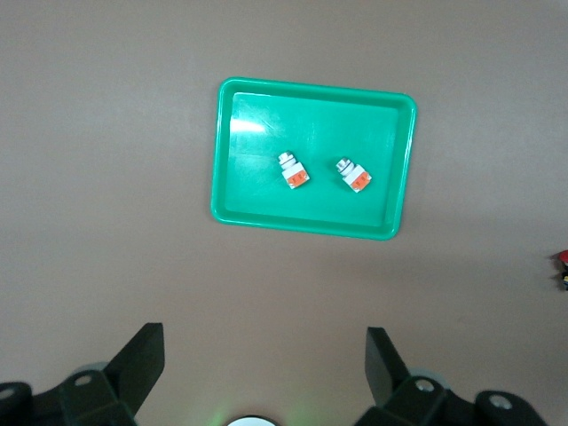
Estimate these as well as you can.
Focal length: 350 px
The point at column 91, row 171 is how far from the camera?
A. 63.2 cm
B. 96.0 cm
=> A
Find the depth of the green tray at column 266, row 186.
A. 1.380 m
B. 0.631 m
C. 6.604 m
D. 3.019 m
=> B
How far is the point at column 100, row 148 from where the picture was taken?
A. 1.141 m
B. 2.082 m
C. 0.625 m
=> C
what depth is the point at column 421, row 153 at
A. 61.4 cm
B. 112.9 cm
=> A
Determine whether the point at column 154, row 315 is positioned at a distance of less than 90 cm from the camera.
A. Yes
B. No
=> A
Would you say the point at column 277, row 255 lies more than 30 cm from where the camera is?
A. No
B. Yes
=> B
